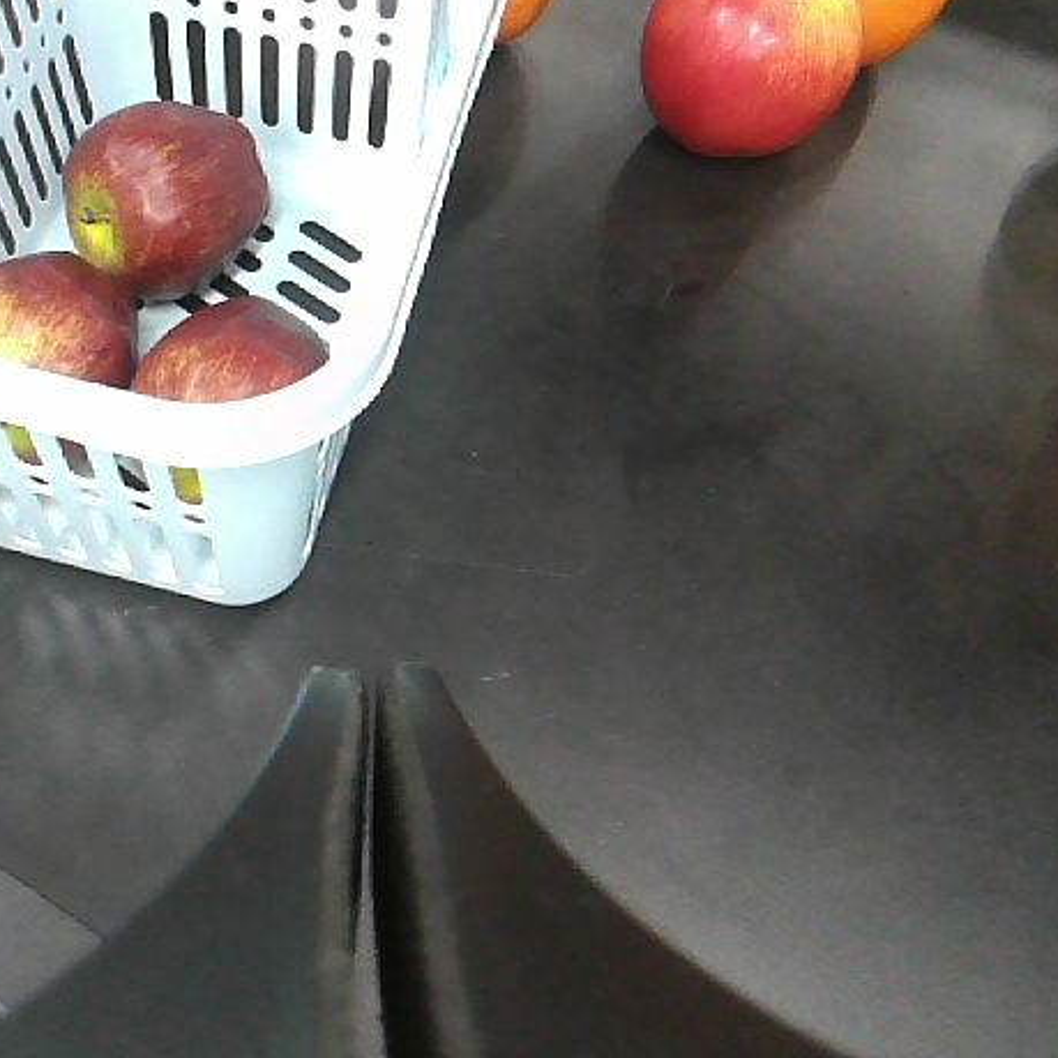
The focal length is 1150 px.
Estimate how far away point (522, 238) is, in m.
0.516
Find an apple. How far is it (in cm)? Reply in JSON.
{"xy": [750, 49], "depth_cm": 46.1}
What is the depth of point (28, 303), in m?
0.381
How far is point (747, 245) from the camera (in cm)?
52.3
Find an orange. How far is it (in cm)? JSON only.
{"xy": [904, 14], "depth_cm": 50.6}
